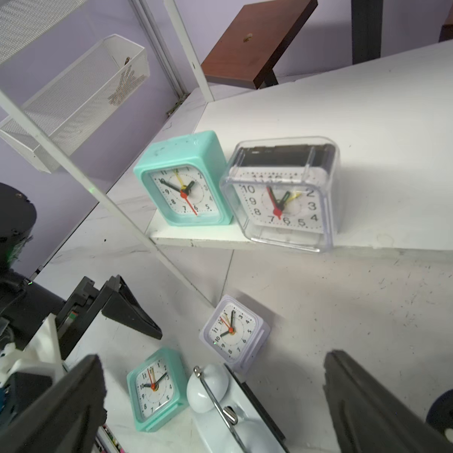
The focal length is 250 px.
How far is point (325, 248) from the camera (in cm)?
15.3
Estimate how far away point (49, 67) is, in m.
0.568
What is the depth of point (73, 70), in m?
0.591
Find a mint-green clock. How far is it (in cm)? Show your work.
Pixel: (179, 168)
Endpoints: (174, 138), (191, 225)
Size in the image = √((191 - 174)² + (225 - 138)²) = 89 px
Real size ≈ 6.4 cm
Depth = focal length × real size / size in the image = 250 × 6.4 / 89 = 18.0 cm
